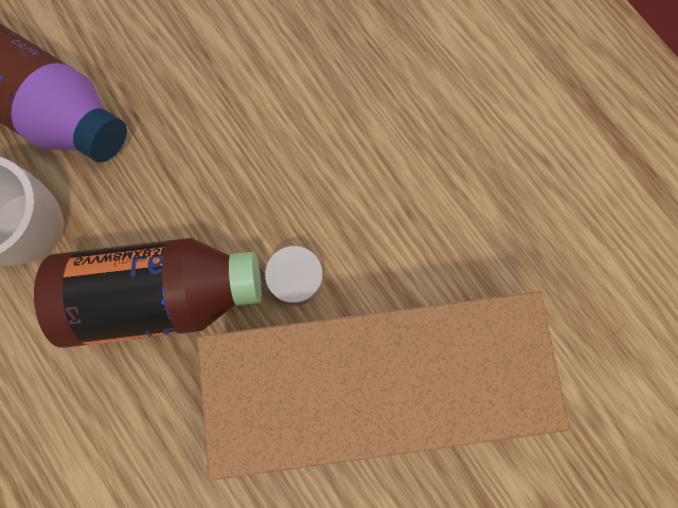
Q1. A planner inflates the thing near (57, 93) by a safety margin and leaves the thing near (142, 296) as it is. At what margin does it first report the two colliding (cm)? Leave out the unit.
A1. 6

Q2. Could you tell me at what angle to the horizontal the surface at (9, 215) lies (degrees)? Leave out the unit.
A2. 0

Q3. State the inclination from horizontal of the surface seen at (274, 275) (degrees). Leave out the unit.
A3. 0

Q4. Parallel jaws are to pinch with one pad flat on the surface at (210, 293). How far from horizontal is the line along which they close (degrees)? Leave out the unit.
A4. 49

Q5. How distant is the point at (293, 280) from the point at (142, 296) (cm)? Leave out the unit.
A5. 8

